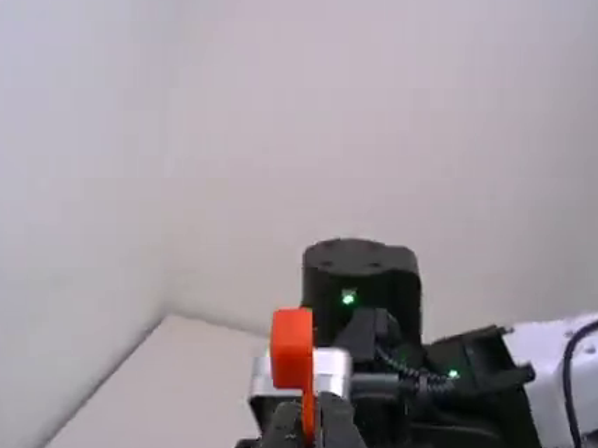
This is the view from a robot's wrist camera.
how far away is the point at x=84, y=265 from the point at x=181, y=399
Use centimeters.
26.0 centimeters

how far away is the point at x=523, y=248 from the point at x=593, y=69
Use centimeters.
29.4 centimeters

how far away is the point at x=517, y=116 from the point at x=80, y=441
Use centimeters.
78.8 centimeters

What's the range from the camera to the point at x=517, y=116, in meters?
0.835 meters

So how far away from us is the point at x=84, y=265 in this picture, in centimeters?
76.3 centimeters

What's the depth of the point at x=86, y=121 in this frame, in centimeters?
70.1 centimeters

